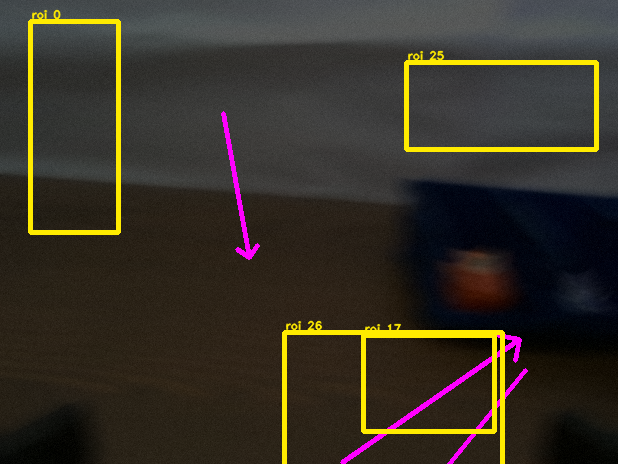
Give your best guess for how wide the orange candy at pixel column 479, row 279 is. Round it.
About 4cm
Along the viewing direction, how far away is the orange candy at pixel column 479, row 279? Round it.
About 39cm
